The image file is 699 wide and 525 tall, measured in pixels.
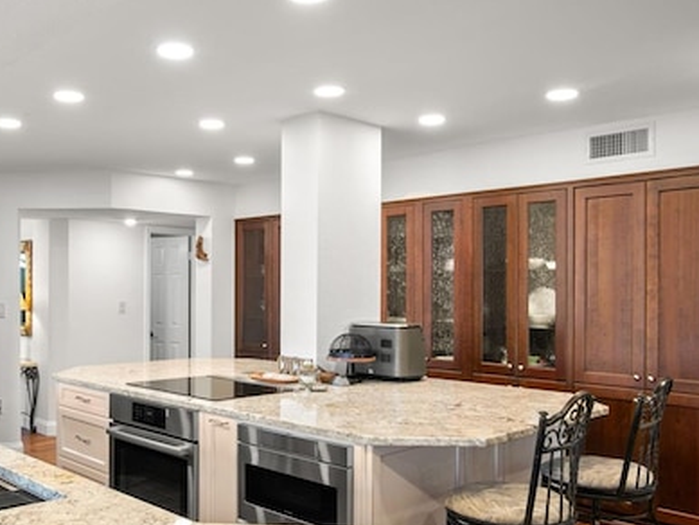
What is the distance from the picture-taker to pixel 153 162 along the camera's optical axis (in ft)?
17.2

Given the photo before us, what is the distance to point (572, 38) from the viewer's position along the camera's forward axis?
2.87m

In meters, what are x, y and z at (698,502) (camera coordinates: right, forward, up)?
(1.83, 3.96, -1.28)

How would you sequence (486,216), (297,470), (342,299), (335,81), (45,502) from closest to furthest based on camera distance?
(45,502), (297,470), (335,81), (342,299), (486,216)

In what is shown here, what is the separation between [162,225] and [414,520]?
203 inches

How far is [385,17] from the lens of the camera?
2.54 metres

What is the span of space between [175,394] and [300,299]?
37.3 inches

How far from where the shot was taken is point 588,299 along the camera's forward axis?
4375mm

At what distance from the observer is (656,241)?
415cm

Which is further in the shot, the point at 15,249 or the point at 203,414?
the point at 15,249

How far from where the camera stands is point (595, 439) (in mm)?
4278

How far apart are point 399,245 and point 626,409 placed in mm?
1844

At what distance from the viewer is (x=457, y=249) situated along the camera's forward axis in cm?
492

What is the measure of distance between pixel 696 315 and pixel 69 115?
356 centimetres

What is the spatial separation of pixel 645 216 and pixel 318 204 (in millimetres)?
1844

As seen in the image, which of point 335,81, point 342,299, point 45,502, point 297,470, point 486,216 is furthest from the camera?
point 486,216

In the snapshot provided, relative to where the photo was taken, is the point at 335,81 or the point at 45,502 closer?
the point at 45,502

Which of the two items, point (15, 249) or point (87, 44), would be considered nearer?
point (87, 44)

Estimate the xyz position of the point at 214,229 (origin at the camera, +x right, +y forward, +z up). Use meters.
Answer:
(-1.21, 6.24, 0.30)

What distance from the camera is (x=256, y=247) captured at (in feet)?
20.4

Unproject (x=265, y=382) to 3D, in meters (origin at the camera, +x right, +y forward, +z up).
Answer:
(-0.44, 3.59, -0.62)

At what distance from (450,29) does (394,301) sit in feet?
9.01

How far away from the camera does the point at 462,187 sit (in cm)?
494
